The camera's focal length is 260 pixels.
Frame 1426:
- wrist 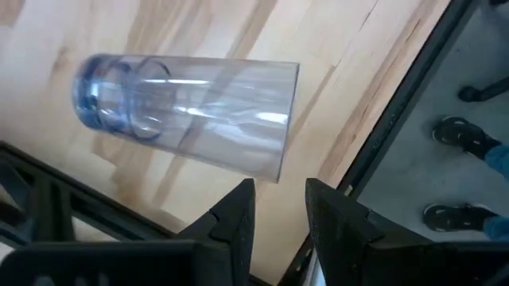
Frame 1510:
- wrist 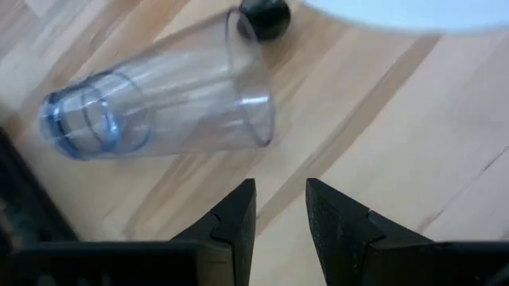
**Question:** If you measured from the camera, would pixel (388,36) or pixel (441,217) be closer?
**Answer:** pixel (441,217)

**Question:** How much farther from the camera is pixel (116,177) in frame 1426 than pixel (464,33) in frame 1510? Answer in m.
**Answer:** 0.059 m

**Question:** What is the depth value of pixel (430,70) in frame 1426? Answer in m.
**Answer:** 0.217 m

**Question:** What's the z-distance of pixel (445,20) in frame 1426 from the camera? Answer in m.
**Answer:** 0.212 m

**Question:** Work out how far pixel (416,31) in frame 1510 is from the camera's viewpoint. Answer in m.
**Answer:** 0.188 m

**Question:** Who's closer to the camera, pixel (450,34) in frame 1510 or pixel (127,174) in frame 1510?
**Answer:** pixel (450,34) in frame 1510

